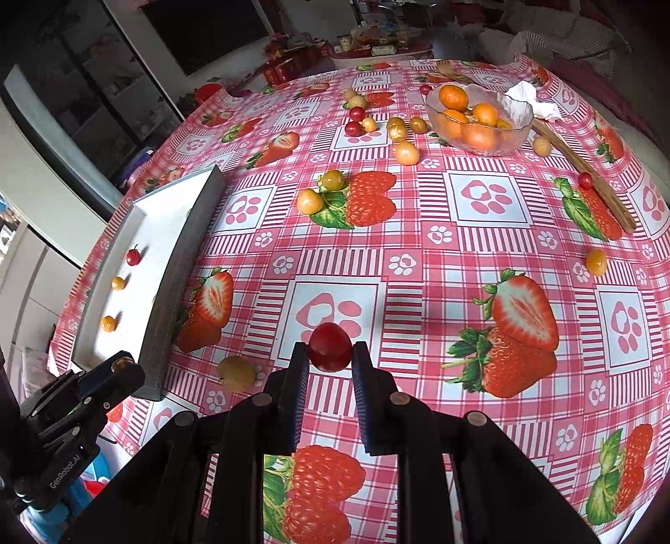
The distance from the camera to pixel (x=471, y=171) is 0.206 m.
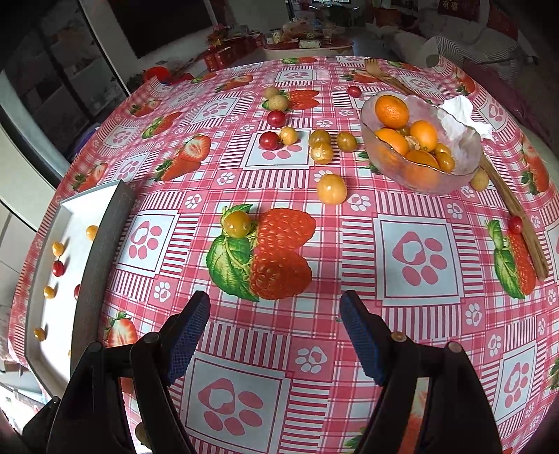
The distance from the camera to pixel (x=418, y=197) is 0.158 m.
